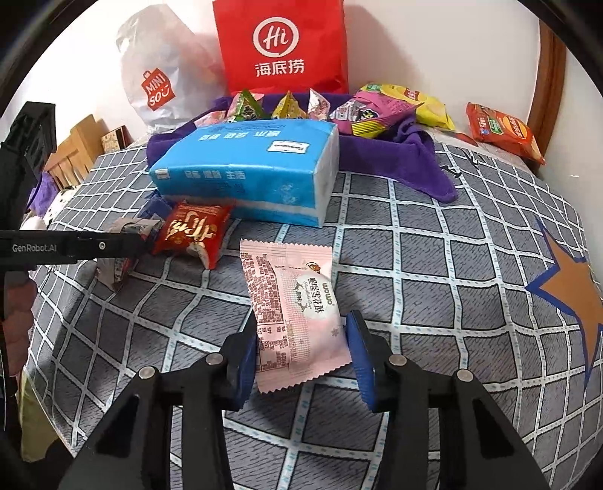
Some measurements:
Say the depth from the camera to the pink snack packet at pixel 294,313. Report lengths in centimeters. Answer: 10.6 centimeters
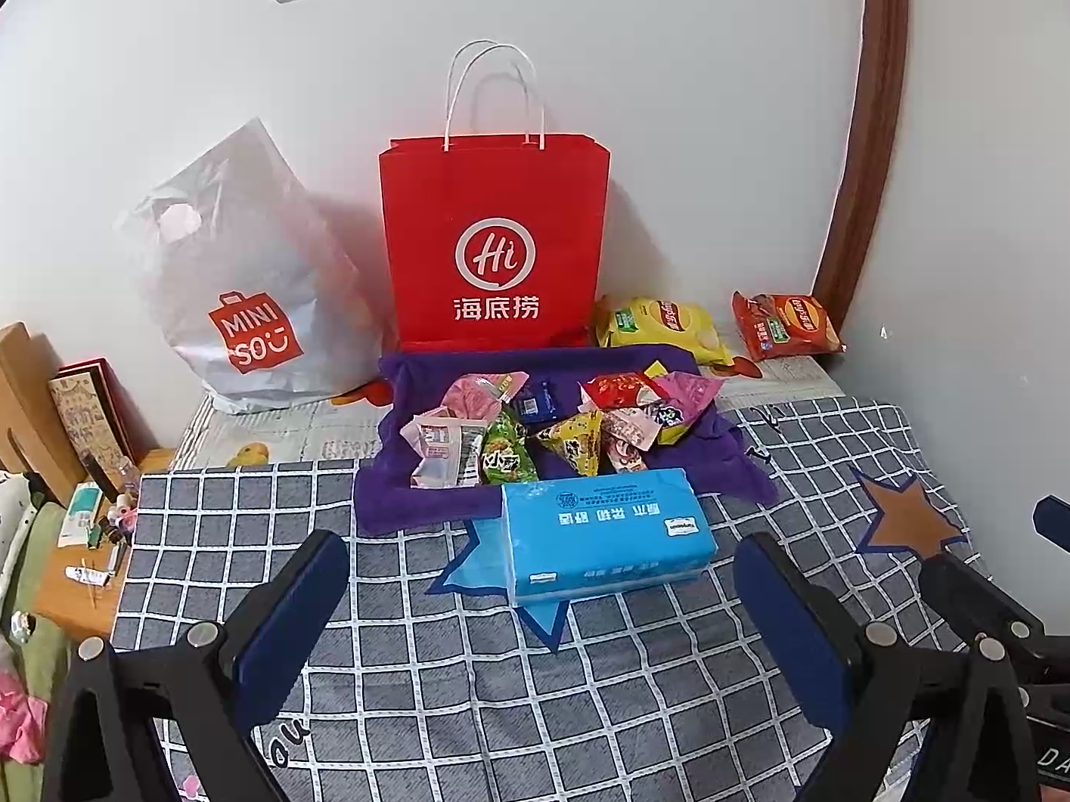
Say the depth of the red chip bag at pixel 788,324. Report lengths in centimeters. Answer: 64.6 centimeters
